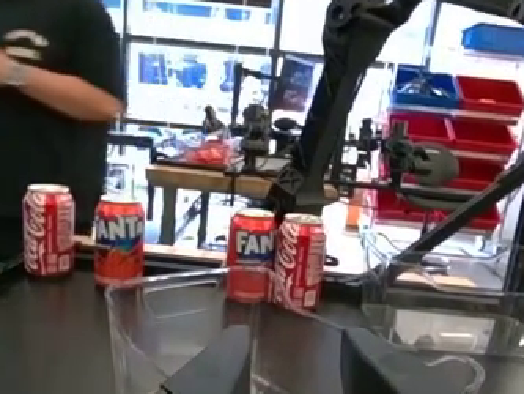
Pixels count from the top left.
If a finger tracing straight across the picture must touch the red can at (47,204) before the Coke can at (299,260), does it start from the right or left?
Left
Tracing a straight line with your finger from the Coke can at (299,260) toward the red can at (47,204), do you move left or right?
Left
